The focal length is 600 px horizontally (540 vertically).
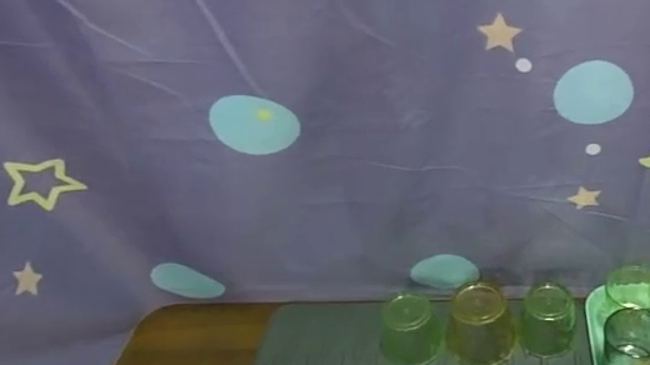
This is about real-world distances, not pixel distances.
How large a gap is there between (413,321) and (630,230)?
0.27m

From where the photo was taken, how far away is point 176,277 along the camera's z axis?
80.2 centimetres

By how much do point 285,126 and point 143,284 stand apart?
35.8 cm

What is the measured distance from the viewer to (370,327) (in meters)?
0.76

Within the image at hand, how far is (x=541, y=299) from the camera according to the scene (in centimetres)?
64.0

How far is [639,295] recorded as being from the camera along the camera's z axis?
2.250ft

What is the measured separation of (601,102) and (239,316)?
0.54 metres

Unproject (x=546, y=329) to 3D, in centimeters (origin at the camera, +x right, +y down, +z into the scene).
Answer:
(25.3, 19.6, 66.4)

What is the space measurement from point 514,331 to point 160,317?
1.456 feet

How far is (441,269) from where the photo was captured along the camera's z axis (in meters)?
0.72

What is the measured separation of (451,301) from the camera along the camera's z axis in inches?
25.59

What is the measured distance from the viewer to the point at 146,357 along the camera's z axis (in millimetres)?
803

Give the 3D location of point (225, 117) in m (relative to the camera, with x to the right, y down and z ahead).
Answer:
(-0.078, -0.060, 0.561)

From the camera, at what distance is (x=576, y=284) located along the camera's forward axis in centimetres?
72.1

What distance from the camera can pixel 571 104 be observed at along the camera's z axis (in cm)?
50.7

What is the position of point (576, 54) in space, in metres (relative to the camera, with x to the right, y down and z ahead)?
(0.207, -0.124, 0.477)
